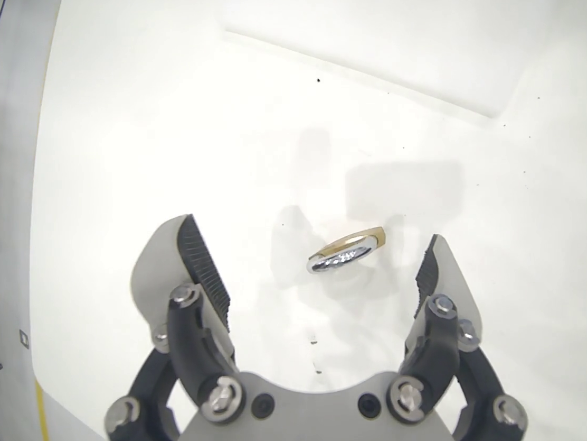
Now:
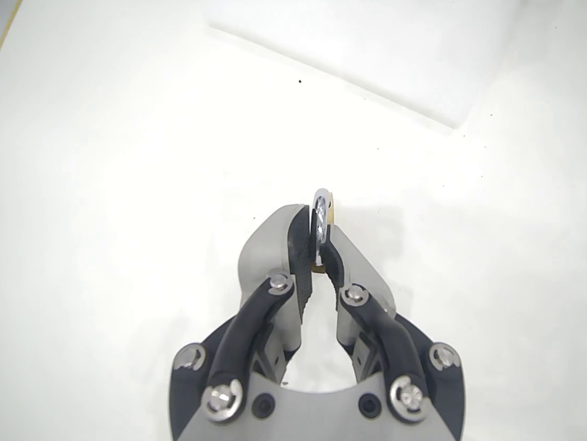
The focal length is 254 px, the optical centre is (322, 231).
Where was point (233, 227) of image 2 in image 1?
[264, 233]
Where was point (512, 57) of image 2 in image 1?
[564, 27]
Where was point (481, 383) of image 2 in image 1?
[512, 387]
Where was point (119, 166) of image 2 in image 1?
[161, 179]
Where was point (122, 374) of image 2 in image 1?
hidden
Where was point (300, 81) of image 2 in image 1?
[318, 80]
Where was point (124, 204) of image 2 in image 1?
[169, 214]
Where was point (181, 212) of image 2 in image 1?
[217, 220]
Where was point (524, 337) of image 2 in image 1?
[564, 344]
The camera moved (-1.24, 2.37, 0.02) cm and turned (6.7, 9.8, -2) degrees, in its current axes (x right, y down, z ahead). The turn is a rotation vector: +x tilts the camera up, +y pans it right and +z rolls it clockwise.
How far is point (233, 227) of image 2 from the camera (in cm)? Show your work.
In image 1: (264, 233)
Lens distortion: small
Without the rotation = (264, 233) rotated by (-6.7, -9.8, 2) degrees = (215, 261)
Disparity in y = 261 − 227 = 34 px
Pixels from centre = 261 − 231 = 30 px
Depth = (focal length × move down − pixels from centre × move ahead) / disparity = (254 × 2.37 − 30 × 0.02) / 34 = (601.98 − 0.6) / 34 = 601.38 / 34 = 17.7 cm
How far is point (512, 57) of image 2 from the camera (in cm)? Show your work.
In image 1: (564, 27)
Lens distortion: too large to triangulate
Depth ≈ 16.5 cm
